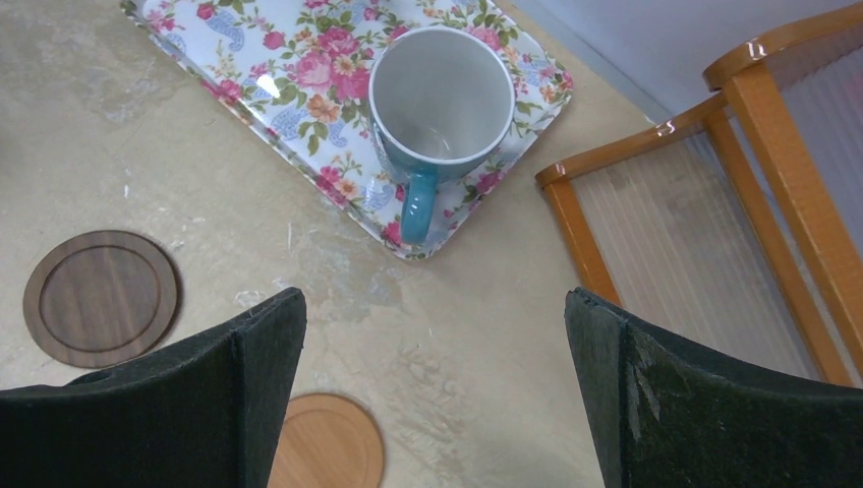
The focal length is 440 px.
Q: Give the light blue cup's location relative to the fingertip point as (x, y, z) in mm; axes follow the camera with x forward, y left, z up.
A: (140, -3, 119)
